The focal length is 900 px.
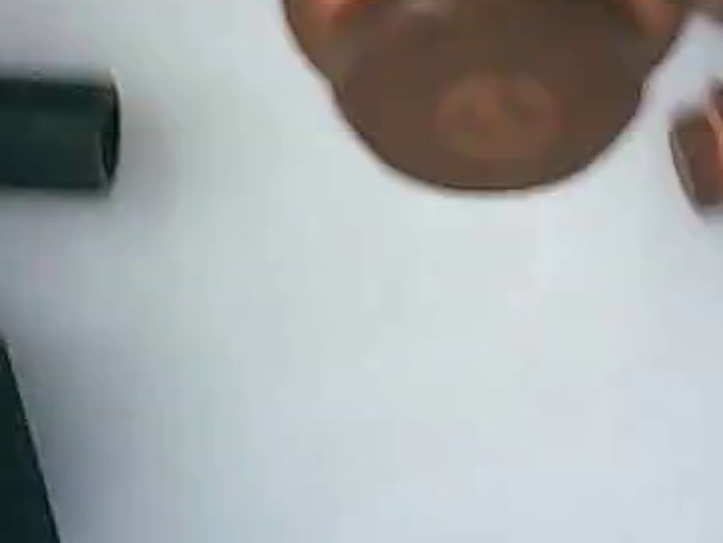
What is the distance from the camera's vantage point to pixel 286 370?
0.319 m

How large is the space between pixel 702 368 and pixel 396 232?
0.115 m

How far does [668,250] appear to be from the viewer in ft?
1.105

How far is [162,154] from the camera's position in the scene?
31.8 centimetres

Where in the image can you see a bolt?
(484, 16)

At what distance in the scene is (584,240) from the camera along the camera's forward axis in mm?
334

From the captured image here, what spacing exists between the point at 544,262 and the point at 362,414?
8.4 cm

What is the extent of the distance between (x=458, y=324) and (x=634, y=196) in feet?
0.257

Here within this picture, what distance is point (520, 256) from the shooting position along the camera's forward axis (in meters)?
0.331

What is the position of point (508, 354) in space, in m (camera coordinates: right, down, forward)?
(0.051, 0.029, 0.328)

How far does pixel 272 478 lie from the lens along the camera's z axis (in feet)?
1.039

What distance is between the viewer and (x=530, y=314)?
330 mm

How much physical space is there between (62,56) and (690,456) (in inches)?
10.30

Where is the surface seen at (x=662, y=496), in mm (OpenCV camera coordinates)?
(101, 75, 330)

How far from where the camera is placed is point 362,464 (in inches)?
12.61
